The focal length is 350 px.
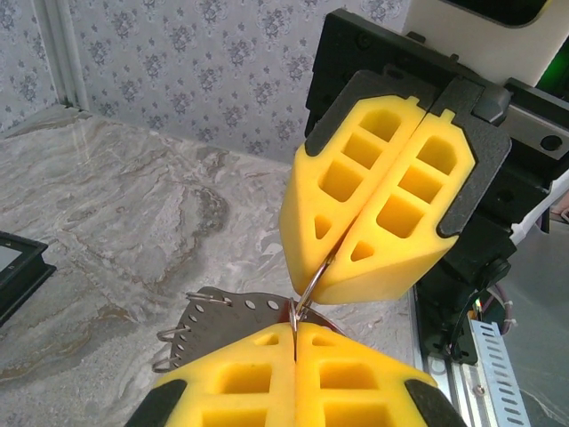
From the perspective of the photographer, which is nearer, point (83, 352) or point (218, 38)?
point (83, 352)

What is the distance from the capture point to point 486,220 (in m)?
0.141

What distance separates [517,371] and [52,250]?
60.7 cm

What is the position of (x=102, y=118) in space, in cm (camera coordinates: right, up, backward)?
(-37.6, 19.2, -69.9)

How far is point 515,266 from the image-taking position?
1.904 feet

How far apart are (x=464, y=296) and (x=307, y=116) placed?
0.445m

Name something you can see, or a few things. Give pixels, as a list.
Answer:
- keyring [308,286]

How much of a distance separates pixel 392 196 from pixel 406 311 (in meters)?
0.419

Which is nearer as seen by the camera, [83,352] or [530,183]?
[530,183]

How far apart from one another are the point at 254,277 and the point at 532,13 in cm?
41.2

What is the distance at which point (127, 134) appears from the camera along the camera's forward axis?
26.40 inches

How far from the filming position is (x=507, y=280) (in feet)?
1.804

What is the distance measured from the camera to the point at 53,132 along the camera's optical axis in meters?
0.634

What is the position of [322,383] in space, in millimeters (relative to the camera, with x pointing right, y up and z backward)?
(7, -35, -71)

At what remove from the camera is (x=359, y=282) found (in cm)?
9.3

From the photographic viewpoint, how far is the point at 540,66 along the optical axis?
0.374 feet

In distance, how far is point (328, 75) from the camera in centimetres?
13.9

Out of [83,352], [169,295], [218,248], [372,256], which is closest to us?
[372,256]
